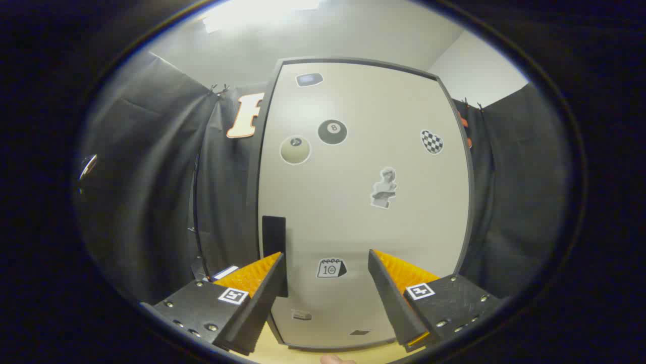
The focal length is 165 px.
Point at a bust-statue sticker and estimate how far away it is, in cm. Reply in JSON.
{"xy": [385, 188], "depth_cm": 18.0}
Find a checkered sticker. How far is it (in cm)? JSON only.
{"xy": [432, 141], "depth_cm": 18.3}
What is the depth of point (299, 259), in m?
0.173
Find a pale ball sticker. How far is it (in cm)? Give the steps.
Pixel: (295, 150)
Opposite edges: (280, 150), (310, 150)
Size in pixels = 310 - 280 = 30 px
Physical size ≈ 3.5 cm
Distance from the camera = focal length × physical size / size in pixels = 165 × 3.5 / 30 = 19.2 cm
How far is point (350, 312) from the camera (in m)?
0.164
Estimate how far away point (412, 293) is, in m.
0.061
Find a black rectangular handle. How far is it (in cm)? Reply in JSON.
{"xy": [273, 237], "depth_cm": 16.0}
